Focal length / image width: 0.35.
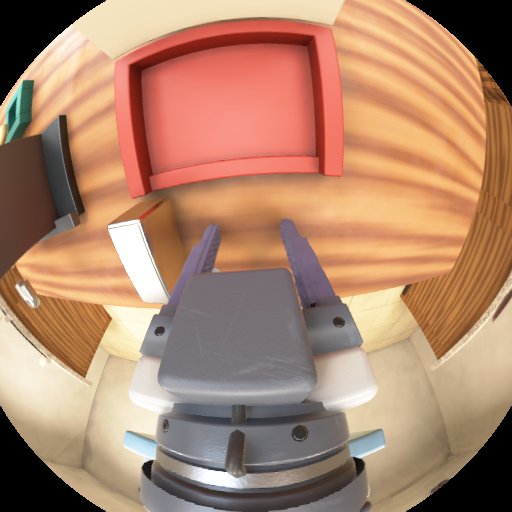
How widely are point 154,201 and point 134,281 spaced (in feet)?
0.252

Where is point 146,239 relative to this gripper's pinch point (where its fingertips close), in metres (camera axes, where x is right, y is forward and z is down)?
(-0.077, -0.050, 0.013)

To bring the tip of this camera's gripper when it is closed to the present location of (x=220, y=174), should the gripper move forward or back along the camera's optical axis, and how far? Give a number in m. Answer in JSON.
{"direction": "back", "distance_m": 0.035}

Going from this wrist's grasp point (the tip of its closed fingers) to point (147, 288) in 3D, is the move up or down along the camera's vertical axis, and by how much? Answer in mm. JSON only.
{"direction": "down", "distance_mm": 55}

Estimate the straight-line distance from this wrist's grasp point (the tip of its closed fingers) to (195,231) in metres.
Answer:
0.059

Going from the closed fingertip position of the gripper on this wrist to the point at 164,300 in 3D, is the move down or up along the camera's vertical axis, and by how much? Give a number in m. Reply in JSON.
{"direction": "down", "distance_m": 0.067}

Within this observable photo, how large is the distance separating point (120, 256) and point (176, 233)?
64 millimetres

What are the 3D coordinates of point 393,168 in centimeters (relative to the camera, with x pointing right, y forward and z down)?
(15.1, 13.8, -9.6)

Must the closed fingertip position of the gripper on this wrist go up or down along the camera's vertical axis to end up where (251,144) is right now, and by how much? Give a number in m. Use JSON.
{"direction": "up", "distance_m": 0.065}

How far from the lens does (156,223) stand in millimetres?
130

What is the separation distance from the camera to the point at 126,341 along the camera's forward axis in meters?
1.901

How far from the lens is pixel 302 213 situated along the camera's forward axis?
171 mm

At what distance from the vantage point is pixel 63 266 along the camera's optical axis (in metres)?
0.200

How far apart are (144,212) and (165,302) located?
8.6 centimetres

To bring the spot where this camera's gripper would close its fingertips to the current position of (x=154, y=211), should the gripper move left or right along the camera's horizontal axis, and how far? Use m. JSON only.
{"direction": "left", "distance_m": 0.077}

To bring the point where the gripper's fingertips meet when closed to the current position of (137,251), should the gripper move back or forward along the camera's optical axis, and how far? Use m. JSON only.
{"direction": "back", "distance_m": 0.047}

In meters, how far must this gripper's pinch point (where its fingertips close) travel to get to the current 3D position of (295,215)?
0.048

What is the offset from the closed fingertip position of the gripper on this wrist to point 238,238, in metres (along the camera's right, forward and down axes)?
(-0.013, 0.018, 0.007)

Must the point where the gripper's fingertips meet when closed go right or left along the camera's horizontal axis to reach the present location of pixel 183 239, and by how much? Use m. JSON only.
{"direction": "left", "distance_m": 0.073}

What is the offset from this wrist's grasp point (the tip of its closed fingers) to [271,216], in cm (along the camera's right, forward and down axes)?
(2.1, 0.6, -1.4)
